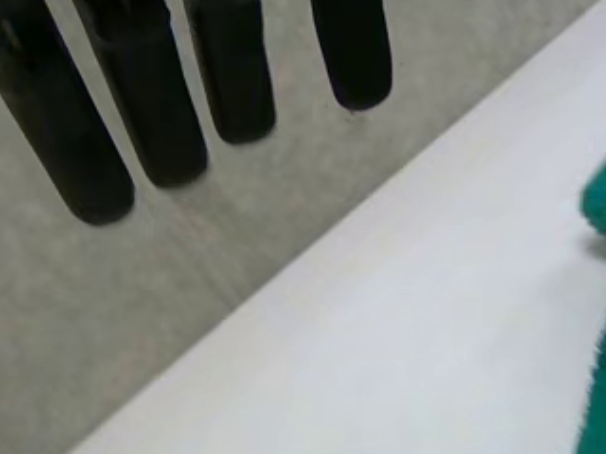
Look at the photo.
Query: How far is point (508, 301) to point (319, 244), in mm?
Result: ~340 millimeters
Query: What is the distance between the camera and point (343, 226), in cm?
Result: ~73.2 centimeters
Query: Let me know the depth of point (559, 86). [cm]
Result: ~69.5 centimeters
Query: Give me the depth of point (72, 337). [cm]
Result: ~65.1 centimeters
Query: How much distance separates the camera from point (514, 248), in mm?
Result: ~456 millimeters
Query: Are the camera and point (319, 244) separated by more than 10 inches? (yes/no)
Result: Yes
